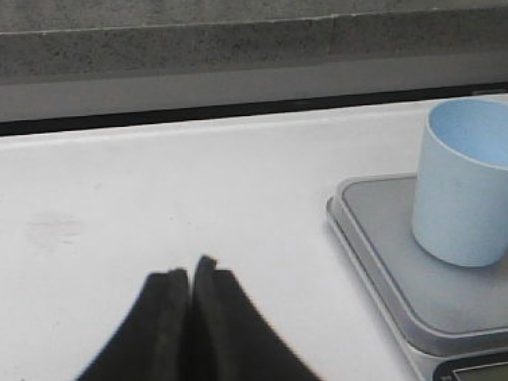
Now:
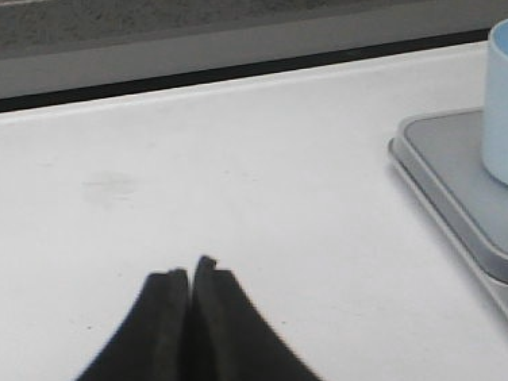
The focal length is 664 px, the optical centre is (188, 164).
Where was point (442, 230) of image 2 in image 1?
[371, 294]
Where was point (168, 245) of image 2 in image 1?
[108, 292]
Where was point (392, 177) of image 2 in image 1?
[328, 235]
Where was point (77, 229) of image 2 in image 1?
[19, 269]
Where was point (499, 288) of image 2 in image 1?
[417, 357]
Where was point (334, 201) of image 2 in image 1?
[272, 256]
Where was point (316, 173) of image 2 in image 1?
[258, 225]
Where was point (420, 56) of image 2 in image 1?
[365, 111]
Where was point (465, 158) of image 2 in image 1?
[397, 225]
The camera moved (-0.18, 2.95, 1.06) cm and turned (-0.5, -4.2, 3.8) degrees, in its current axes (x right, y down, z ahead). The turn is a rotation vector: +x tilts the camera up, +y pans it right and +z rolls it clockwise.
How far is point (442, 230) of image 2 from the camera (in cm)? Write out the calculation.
In image 1: (371, 294)
Lens distortion: small
Corrected for the turn = (371, 294) rotated by (0.5, 4.2, -3.8) degrees = (432, 277)
Parallax in y = 277 − 230 = 47 px
Pixels from centre = 277 − 164 = 113 px
Depth = (focal length × move down − pixels from centre × move ahead) ÷ parallax = (664 × 2.95 − 113 × 1.06) ÷ 47 = (1958.8 − 119.78) ÷ 47 = 1839.02 ÷ 47 = 39.1 cm
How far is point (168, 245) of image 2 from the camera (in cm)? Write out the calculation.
In image 1: (108, 292)
Lens distortion: small
Corrected for the turn = (108, 292) rotated by (0.5, 4.2, -3.8) degrees = (165, 289)
Parallax in y = 289 − 245 = 44 px
Pixels from centre = 289 − 164 = 125 px
Depth = (focal length × move down − pixels from centre × move ahead) ÷ parallax = (664 × 2.95 − 125 × 1.06) ÷ 44 = (1958.8 − 132.5) ÷ 44 = 1826.3 ÷ 44 = 41.5 cm
